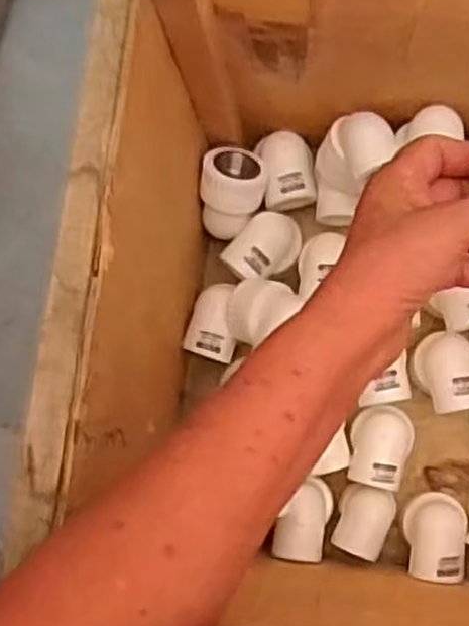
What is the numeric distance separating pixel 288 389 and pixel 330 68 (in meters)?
0.233

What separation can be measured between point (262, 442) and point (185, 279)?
0.804 feet

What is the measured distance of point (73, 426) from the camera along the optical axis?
33.7cm

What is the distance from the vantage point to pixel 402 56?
430mm

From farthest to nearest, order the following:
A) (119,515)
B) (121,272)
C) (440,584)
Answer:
(440,584)
(121,272)
(119,515)

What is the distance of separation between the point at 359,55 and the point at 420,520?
0.971 ft

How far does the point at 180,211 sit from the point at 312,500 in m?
0.212

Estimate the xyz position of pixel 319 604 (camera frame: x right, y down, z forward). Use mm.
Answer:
(44, 152, 379)

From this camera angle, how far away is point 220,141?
0.532 meters

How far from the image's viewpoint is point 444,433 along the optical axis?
54.1 cm

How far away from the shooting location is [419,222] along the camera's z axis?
0.317 metres

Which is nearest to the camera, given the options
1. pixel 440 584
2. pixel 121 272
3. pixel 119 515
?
pixel 119 515

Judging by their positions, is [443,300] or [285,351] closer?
[285,351]

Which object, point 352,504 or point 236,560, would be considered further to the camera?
point 352,504

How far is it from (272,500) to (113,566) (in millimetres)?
71

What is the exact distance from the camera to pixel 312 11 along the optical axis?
402 millimetres

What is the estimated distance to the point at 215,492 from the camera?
0.958 ft

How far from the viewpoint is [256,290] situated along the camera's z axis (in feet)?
1.688

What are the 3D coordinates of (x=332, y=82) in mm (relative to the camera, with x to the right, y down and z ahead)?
(60, -139, 474)

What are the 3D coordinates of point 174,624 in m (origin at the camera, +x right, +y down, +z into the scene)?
(-0.023, 0.119, 0.278)

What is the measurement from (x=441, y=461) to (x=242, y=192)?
0.790ft

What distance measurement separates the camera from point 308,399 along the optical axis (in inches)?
12.18

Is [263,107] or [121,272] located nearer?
[121,272]
